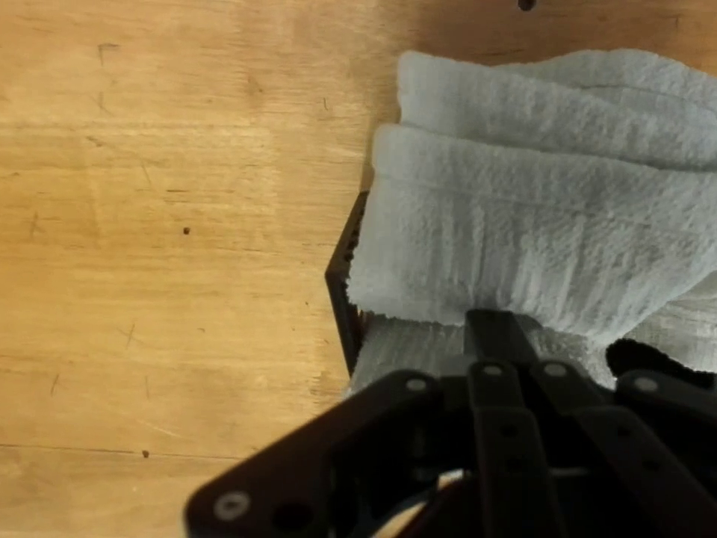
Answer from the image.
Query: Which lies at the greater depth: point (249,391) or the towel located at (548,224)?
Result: point (249,391)
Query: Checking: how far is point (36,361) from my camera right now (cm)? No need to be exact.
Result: 38 cm
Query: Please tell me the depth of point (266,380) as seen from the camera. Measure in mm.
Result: 367 mm
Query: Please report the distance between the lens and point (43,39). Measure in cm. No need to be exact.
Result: 30 cm
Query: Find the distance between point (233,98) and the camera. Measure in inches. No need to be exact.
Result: 12 in
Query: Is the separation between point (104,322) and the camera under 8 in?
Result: no
